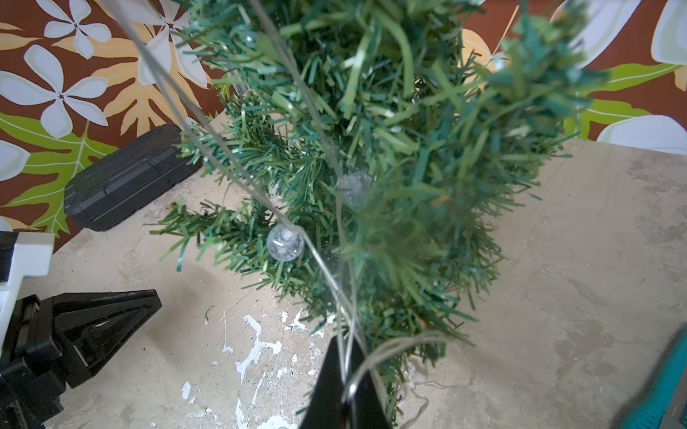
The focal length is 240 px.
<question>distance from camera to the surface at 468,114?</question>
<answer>It's about 6 cm away.</answer>
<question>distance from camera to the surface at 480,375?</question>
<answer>It's about 25 cm away.</answer>
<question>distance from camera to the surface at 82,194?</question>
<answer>It's about 46 cm away.</answer>
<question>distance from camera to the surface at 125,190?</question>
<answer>It's about 47 cm away.</answer>
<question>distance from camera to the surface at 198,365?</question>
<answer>It's about 31 cm away.</answer>
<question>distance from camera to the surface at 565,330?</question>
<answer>It's about 26 cm away.</answer>
